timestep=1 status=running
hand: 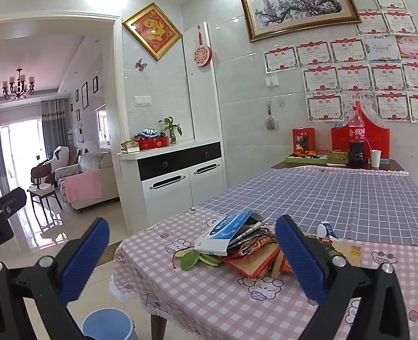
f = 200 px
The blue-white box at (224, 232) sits 15.5 inches from the camera.
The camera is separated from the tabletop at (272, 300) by 10.8 inches.
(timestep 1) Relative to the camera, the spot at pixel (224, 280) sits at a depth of 13.4 inches.
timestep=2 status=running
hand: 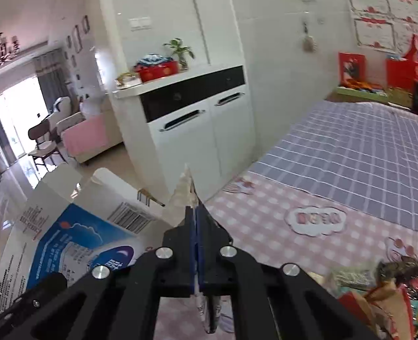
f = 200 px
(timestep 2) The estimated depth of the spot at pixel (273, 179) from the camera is 14.1 inches.
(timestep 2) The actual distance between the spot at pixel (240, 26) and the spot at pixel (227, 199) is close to 56.0 inches.
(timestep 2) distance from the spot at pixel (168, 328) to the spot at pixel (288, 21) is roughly 58.5 inches
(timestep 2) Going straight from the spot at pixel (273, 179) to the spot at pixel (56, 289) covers 13.9 inches.
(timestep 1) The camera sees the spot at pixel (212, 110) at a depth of 74.3 inches.
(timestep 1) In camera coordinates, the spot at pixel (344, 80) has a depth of 43.0 inches.
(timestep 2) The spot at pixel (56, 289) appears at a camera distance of 4.0 inches.
